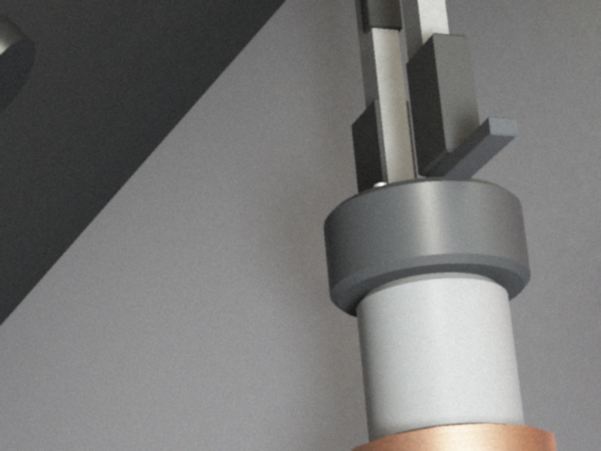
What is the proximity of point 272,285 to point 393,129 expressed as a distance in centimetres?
7.7

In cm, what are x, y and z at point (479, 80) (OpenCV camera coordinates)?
(7.0, -5.7, 71.8)

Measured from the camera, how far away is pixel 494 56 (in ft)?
2.374

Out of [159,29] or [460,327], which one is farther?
[159,29]

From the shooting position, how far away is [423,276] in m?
0.578

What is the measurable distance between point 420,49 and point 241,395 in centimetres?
13.9

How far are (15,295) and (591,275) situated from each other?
210 mm

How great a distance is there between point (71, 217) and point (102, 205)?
0.075ft

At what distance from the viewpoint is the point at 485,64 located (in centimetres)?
72.2

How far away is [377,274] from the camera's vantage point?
1.892ft

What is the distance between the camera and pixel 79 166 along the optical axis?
634 mm

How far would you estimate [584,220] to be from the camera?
0.689m

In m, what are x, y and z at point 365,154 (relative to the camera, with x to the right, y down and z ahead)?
(0.023, -0.025, 0.642)

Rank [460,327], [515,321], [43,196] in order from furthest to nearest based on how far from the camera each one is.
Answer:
[515,321] → [43,196] → [460,327]

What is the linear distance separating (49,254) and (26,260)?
1.6cm

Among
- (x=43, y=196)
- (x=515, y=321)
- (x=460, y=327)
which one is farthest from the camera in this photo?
(x=515, y=321)

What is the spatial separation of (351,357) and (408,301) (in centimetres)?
8.4

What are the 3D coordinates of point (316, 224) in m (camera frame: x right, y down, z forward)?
(0.006, -0.001, 0.681)

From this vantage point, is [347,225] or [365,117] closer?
[347,225]

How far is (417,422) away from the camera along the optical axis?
56.2cm

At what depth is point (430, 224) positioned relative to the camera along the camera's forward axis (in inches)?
22.57

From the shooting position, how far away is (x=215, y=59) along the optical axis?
0.694m
